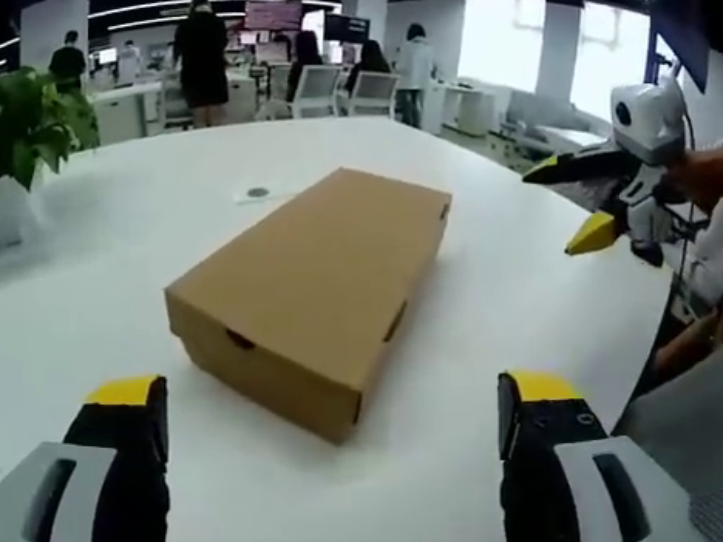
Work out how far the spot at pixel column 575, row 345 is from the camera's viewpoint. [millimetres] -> 320 millimetres.
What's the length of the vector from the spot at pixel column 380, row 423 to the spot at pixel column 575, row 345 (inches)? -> 9.8 inches.
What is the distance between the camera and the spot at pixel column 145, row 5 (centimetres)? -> 343.2 centimetres.
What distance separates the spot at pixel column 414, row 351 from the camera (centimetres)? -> 30.6 centimetres.
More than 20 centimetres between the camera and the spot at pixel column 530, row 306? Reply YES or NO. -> YES.
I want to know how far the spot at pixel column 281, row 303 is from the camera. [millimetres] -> 211 millimetres.
